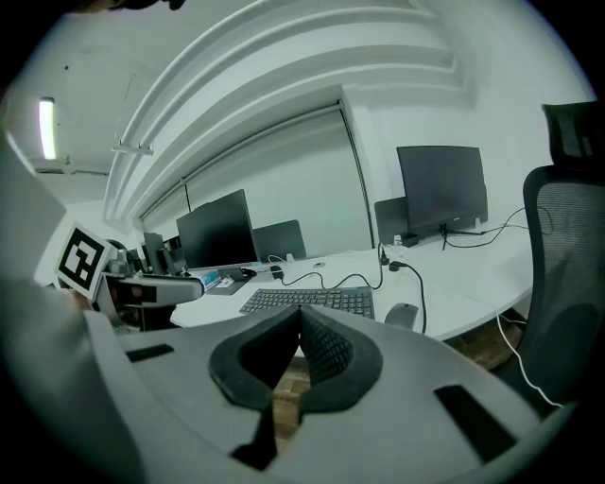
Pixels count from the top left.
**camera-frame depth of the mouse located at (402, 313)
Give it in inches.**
10.3 in

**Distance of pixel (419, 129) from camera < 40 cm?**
no

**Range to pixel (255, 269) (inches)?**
33.8 in

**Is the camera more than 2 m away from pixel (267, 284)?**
no

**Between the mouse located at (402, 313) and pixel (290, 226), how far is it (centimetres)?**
66.7 cm

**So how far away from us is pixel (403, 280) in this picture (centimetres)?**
39.7 cm

